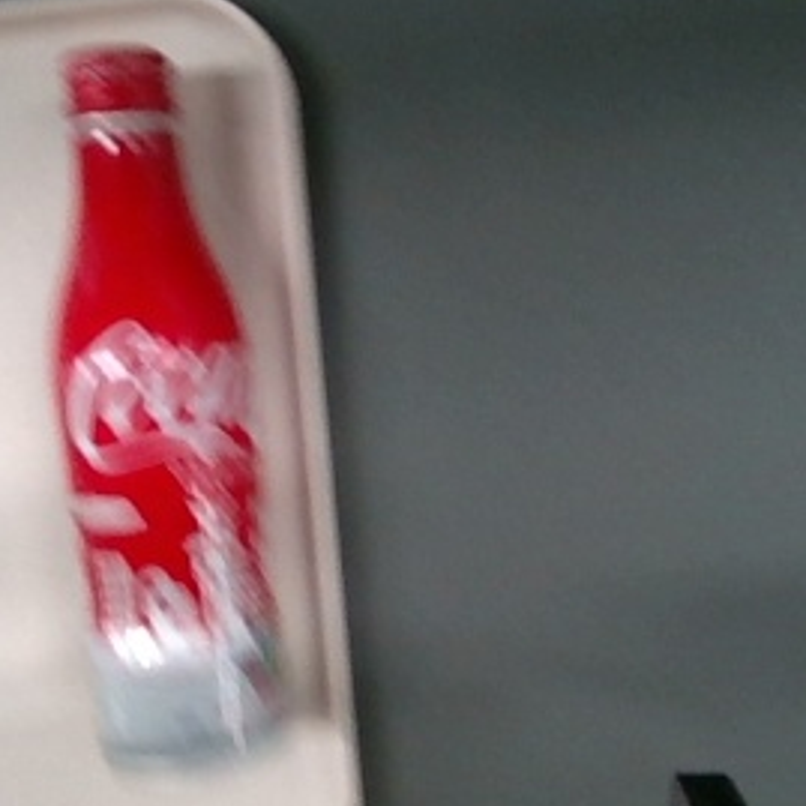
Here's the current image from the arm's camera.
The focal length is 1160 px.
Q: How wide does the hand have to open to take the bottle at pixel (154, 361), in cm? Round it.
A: Approximately 5 centimeters
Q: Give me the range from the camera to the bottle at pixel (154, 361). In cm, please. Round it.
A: Approximately 30 centimeters
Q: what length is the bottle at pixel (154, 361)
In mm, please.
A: Approximately 189 millimeters
